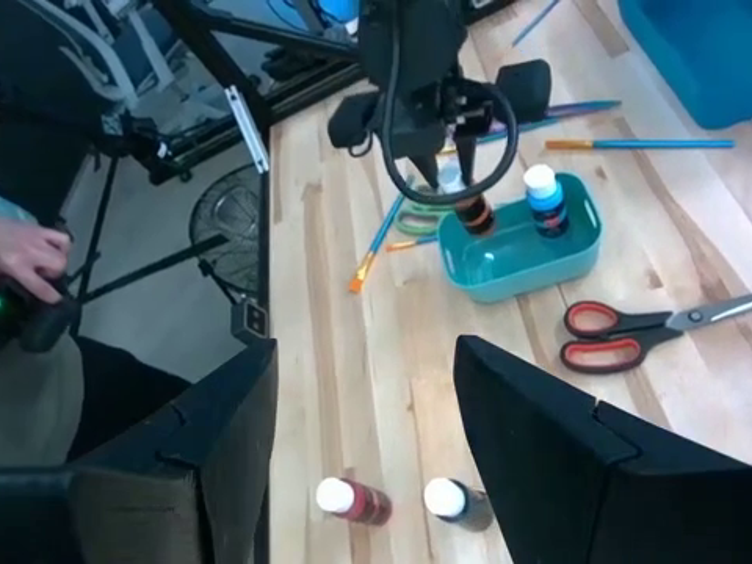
| jaw alignment to the white cap located at [444, 494] | 0.079m right, 0.241m down |
| tool tip to the white cap located at [444, 494] along axis | 0.213m |
